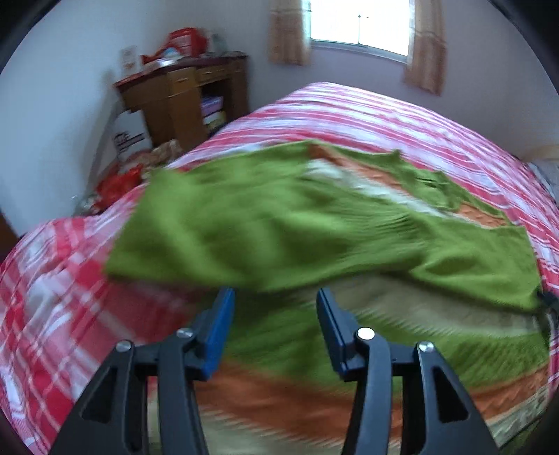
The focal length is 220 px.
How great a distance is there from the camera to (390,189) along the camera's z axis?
0.715ft

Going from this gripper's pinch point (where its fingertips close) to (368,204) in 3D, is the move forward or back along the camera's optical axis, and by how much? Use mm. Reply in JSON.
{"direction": "forward", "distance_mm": 48}

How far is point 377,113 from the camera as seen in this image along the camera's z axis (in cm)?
50.3

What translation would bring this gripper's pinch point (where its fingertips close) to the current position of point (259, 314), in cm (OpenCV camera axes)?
(-0.8, 1.2, -0.6)

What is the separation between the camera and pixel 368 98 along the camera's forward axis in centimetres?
70.5

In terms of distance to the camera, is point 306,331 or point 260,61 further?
point 260,61

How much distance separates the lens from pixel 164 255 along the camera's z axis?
136mm

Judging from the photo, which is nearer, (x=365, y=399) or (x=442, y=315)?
(x=365, y=399)

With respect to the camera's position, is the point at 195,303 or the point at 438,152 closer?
the point at 195,303

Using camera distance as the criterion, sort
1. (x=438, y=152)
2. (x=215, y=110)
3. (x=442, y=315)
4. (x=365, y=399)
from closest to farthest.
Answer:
1. (x=365, y=399)
2. (x=442, y=315)
3. (x=438, y=152)
4. (x=215, y=110)

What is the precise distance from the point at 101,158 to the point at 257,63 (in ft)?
5.46

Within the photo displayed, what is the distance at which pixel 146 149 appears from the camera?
129.4cm

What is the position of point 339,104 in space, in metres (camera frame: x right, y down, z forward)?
(0.200, -0.401, 0.531)

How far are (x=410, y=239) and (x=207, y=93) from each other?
2.08m

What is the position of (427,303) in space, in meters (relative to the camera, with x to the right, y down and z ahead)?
(0.115, 0.049, 0.123)

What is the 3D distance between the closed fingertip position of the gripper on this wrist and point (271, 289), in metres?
0.004

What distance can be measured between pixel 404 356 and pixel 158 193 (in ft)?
0.70

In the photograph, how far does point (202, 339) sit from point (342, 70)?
217.3cm

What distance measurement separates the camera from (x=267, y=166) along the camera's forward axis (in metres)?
0.23

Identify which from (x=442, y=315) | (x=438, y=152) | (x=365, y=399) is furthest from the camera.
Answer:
(x=438, y=152)

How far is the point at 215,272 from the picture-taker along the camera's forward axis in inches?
5.24

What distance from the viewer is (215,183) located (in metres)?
0.21

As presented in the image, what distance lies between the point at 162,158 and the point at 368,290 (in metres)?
1.41

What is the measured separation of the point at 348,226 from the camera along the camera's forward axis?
0.15 meters

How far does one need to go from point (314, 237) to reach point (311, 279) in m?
0.03

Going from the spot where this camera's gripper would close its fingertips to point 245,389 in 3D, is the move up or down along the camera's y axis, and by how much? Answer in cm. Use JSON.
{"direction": "down", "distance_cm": 4.8}

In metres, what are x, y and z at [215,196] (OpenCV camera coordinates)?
(-0.052, -0.039, 0.189)
